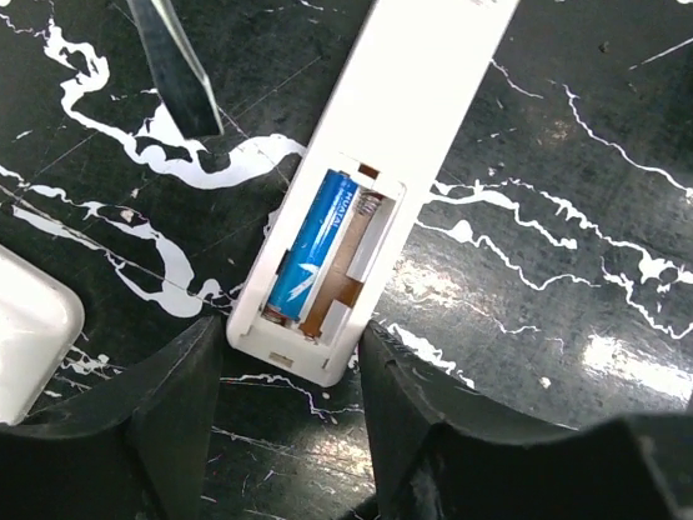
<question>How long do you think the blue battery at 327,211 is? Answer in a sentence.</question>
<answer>Taking its longest dimension, the blue battery at 327,211 measures about 44 millimeters.</answer>
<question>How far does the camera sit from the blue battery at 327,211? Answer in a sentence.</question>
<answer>The scene depth at the blue battery at 327,211 is 138 millimeters.</answer>
